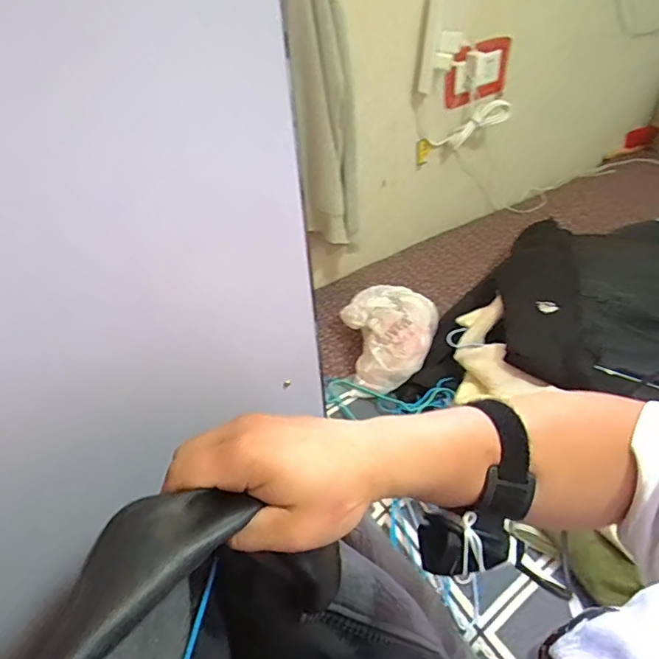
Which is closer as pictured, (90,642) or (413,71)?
(90,642)

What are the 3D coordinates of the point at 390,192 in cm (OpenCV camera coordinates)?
(18.3, -41.1, 161.5)

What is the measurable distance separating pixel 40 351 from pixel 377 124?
103.6 cm

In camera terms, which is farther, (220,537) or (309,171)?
(309,171)

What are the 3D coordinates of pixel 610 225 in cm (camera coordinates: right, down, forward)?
(93.2, -34.6, 178.2)

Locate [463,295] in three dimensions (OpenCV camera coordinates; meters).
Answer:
(0.382, -0.098, 1.536)

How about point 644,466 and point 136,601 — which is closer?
point 136,601

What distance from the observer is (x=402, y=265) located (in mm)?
1664

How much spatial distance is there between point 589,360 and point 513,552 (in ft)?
2.874

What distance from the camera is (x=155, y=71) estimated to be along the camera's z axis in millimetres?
647

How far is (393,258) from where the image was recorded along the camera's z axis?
1.718 metres

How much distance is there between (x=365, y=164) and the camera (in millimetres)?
1500

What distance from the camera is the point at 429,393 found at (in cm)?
128.9

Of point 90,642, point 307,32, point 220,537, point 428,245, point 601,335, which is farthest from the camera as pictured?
point 428,245

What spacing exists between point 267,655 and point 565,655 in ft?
0.639

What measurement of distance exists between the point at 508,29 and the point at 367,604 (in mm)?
1699

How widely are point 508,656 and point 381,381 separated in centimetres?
59.7

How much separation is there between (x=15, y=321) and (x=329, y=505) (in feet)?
2.003

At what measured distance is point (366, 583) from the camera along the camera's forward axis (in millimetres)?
390

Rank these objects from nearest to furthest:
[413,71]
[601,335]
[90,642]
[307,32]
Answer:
[90,642]
[307,32]
[601,335]
[413,71]

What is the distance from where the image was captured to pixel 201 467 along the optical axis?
0.960 ft

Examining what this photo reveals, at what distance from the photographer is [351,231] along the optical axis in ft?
4.617

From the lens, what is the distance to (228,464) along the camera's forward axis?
0.289 meters
